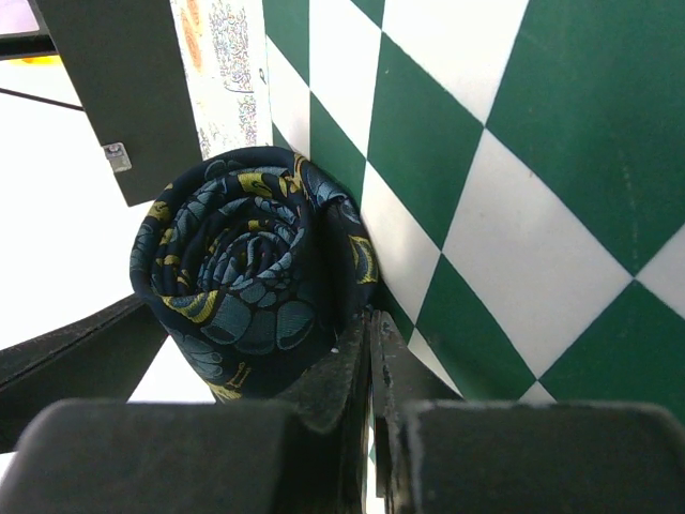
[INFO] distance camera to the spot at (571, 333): 8.1 cm
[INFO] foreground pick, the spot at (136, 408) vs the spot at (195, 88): the spot at (136, 408)
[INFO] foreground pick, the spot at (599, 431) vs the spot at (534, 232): the spot at (599, 431)
